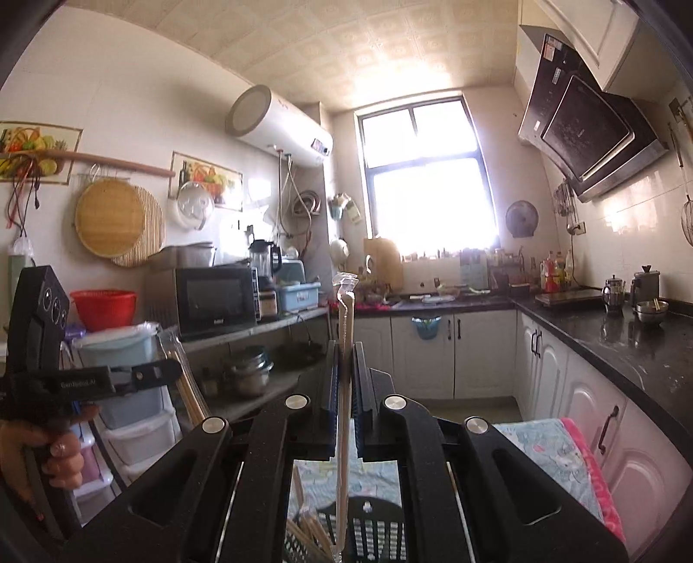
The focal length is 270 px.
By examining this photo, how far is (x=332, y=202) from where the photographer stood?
7.233 ft

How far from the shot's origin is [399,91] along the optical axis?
202.1cm

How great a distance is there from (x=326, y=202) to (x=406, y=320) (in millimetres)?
1169

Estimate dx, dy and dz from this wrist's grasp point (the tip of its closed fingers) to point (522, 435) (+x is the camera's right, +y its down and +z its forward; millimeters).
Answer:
(407, 309, 308)

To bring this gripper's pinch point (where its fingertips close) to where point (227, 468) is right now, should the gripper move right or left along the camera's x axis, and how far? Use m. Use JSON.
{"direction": "left", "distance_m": 0.035}

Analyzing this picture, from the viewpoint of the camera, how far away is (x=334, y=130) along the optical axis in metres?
2.413

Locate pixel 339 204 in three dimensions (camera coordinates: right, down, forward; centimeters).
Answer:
(-4.2, -69.5, 222.3)

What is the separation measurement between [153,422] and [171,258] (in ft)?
2.097

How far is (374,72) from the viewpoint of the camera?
1769 millimetres

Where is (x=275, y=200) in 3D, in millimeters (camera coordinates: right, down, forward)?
(-542, -658, 1961)

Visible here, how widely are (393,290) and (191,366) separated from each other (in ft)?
5.322

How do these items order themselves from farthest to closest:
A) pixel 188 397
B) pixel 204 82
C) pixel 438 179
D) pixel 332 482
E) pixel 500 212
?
pixel 438 179 > pixel 500 212 > pixel 204 82 > pixel 332 482 > pixel 188 397

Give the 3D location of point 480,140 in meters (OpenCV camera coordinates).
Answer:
(1.198, -1.273, 1.871)

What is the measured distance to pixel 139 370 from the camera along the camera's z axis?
0.146m

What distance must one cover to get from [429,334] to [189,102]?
2.134 meters

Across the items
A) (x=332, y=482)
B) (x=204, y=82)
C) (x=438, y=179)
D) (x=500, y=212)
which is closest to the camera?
(x=332, y=482)

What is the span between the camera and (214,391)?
114.7 cm

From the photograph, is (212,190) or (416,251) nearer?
(212,190)

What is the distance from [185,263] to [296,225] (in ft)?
4.240

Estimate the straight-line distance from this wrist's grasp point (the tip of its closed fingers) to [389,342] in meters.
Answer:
1.642

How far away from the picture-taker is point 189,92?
117.2cm

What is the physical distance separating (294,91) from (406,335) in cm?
229.9

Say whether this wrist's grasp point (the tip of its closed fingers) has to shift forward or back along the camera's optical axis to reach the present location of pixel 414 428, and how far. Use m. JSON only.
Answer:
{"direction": "back", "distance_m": 0.065}

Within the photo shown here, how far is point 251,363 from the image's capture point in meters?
1.184

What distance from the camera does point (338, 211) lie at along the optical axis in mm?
2234

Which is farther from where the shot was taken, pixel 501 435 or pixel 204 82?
pixel 204 82

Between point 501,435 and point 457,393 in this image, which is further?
point 457,393
